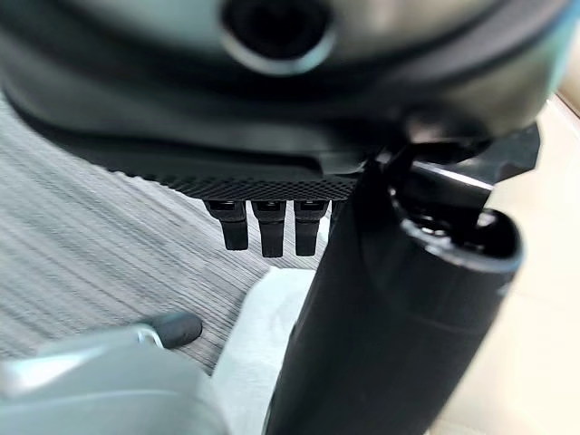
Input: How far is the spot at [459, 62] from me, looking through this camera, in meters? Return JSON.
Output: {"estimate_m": 0.046}
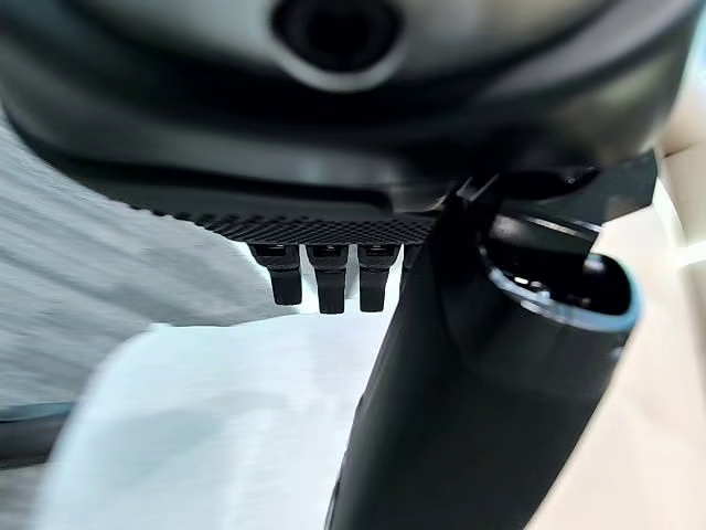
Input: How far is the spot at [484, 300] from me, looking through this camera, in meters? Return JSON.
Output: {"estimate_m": 0.056}
